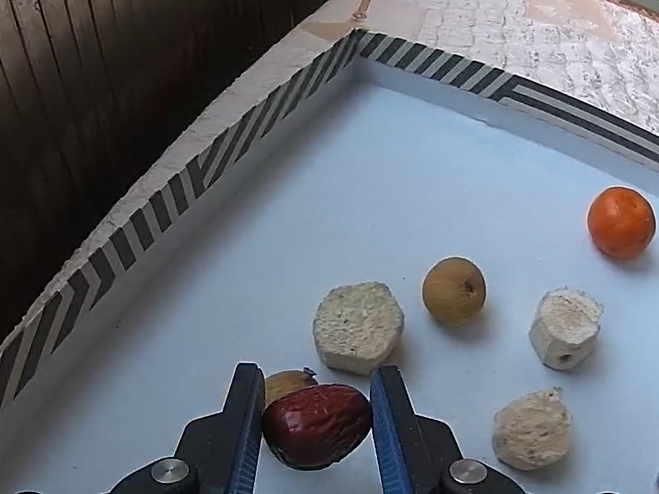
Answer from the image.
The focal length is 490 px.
width of the wrinkled red date at <318, 425> - 1.0 inches.
depth to the wrinkled red date at <318, 425> - 4.3 inches.
